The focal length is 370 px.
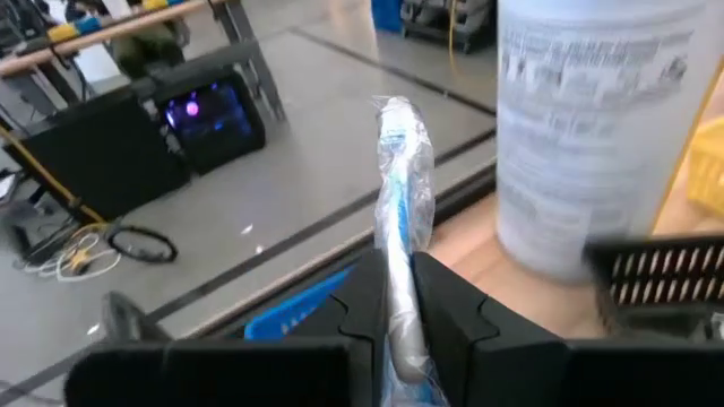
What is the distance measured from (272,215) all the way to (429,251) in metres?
1.550

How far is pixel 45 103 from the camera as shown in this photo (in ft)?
6.288

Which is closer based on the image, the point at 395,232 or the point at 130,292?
the point at 395,232

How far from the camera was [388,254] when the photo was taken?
101 mm

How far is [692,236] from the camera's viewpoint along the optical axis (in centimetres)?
20.9

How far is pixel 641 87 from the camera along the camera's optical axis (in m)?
0.164

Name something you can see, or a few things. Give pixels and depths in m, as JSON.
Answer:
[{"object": "pale-blue toothbrush", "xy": [398, 193], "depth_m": 0.126}, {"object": "shaft", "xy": [398, 296], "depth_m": 0.088}]

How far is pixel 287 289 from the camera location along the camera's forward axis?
0.291 m

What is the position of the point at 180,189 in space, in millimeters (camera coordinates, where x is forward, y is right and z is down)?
(2154, -1090, -104)

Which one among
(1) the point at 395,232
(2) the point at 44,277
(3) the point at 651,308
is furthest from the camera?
(2) the point at 44,277

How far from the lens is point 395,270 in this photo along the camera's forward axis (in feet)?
0.312

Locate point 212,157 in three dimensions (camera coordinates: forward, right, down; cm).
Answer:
(223.4, -93.5, -30.1)

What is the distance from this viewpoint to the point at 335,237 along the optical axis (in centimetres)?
157.1

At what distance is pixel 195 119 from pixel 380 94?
3.944ft

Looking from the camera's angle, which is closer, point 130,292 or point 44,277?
point 130,292

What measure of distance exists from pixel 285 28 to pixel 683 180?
4.642 meters

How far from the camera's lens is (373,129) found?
2.196 meters

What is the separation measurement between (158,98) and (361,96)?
49.53 inches
